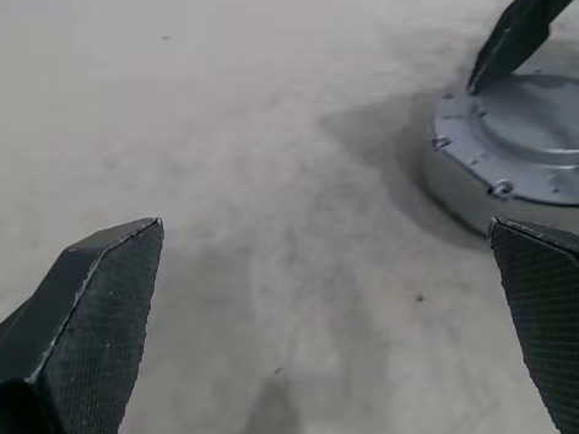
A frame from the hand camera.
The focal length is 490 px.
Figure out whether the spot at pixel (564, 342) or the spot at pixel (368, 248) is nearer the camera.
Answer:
the spot at pixel (564, 342)
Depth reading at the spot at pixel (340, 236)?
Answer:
0.213 meters
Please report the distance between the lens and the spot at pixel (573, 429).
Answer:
0.076 meters
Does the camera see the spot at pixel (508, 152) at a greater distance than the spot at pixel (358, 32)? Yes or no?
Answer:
no
